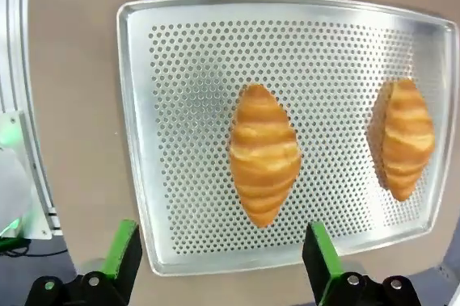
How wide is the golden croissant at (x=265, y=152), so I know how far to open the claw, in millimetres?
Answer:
I'd put it at 64 mm.
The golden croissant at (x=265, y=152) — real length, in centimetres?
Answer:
It's about 13 cm long.
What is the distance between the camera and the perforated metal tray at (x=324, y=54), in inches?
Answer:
Looks like 11 in.
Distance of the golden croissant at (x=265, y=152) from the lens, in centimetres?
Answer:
Somewhere near 26 cm.
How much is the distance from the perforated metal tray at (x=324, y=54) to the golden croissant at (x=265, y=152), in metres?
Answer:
Best guess: 0.12 m.
